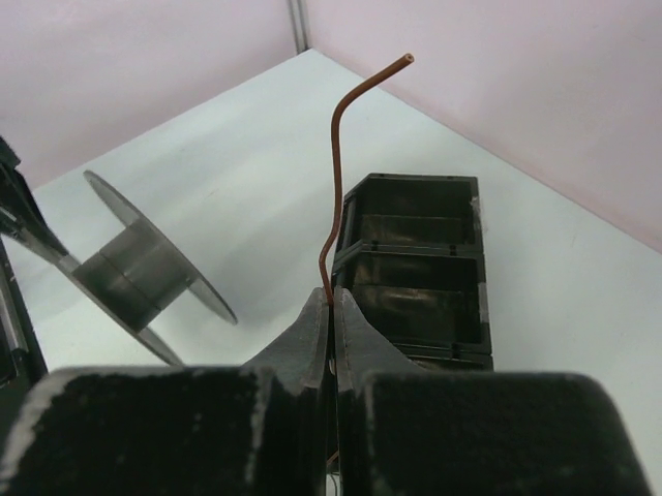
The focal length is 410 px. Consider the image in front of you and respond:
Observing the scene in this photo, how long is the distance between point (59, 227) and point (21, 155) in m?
0.194

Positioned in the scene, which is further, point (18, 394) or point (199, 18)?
point (199, 18)

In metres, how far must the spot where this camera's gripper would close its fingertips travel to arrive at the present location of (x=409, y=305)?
0.378

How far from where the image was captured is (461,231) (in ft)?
1.845

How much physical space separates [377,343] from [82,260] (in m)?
0.654

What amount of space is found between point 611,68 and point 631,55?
0.077 ft

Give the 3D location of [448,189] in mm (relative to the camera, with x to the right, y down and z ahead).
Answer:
(150, -81, 537)

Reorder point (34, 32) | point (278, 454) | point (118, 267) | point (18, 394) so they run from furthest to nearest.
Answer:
point (34, 32) > point (18, 394) > point (118, 267) > point (278, 454)

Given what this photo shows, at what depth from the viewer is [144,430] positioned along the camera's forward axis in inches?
1.23

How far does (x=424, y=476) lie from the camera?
29 millimetres

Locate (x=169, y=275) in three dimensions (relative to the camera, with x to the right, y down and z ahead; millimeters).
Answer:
(-152, 23, 367)

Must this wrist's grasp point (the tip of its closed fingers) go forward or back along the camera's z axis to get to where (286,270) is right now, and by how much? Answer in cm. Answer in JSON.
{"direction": "forward", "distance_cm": 41.6}

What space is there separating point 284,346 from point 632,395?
49.0cm

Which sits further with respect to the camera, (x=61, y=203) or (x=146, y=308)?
(x=61, y=203)

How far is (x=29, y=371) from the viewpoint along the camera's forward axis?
0.514 metres

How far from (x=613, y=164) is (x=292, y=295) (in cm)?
45.1

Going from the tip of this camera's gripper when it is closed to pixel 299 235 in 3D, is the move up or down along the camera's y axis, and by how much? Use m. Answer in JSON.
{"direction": "up", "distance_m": 0.040}

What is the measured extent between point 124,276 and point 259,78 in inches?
25.21

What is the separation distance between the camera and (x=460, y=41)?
594 mm

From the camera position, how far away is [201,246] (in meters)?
0.606

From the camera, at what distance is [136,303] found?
35.6 cm

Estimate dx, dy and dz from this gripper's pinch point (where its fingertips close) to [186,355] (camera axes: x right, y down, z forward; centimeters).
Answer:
(-18.6, 11.6, 35.6)

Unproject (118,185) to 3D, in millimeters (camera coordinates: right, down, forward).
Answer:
(-381, -114, 704)

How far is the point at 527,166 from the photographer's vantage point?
2.044 feet

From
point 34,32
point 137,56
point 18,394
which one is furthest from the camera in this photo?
point 137,56

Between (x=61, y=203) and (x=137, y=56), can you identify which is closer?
(x=61, y=203)

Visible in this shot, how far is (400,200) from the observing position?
57.0cm
